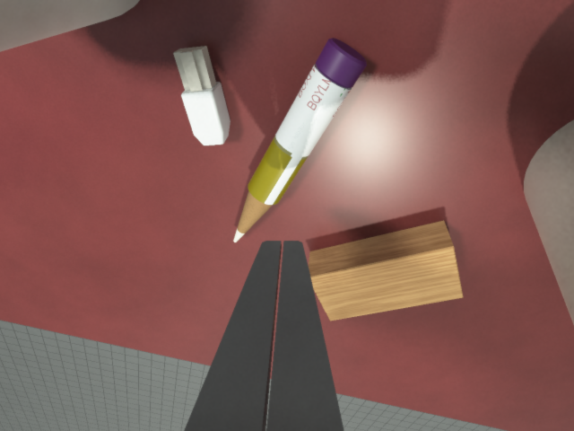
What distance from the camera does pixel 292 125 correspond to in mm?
148

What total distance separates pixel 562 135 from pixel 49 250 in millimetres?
287

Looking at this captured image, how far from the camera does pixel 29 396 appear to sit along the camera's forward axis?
1.825 m

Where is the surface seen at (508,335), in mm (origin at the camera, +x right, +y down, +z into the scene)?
(150, 81, 234)

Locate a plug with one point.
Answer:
(203, 96)

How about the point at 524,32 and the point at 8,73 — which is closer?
the point at 524,32

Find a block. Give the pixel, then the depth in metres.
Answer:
(387, 272), 0.183 metres

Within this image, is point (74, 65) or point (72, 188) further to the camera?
point (72, 188)

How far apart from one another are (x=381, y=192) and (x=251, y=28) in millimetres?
96

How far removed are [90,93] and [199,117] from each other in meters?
0.057

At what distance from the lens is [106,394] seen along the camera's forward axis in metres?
1.731

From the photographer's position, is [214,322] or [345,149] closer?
[345,149]

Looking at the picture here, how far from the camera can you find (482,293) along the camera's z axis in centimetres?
21.3

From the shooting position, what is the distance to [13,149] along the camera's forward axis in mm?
193

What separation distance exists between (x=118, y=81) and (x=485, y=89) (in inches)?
6.23

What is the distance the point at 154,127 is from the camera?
17.5 centimetres

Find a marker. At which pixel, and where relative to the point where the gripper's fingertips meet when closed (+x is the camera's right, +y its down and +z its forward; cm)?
(301,128), offset (0.8, -4.6, 0.7)

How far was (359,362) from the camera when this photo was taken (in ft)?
0.890

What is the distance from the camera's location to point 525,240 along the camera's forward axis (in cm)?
18.6

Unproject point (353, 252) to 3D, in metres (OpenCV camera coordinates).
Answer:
(0.037, 0.020, 0.193)
